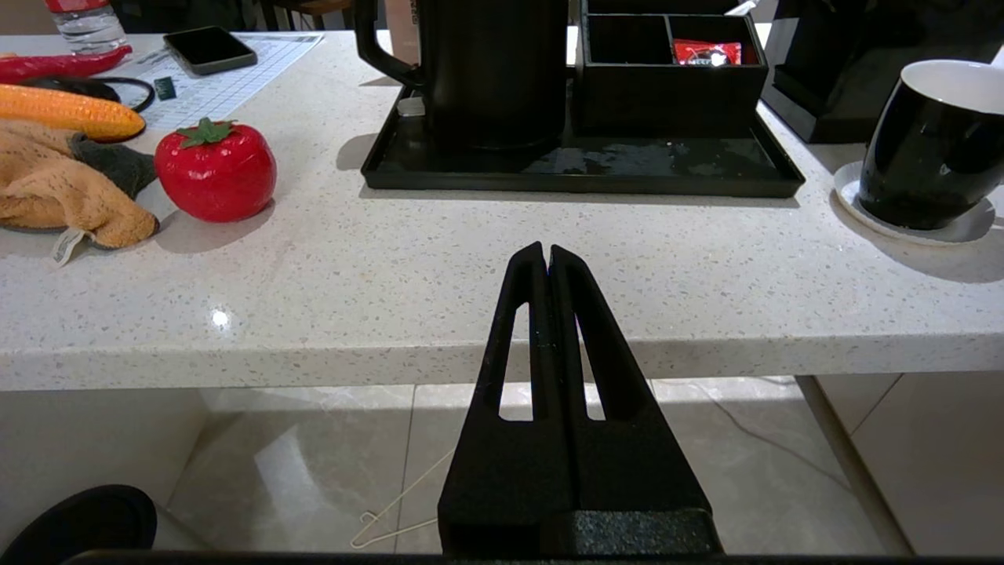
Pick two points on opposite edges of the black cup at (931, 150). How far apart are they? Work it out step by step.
True size ≈ 12.2 cm
Opposite edges: (931, 60), (931, 229)
Size in pixels = 229 − 60 = 169 px
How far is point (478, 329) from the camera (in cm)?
31.7
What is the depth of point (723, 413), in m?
1.26
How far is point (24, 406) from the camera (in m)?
0.78
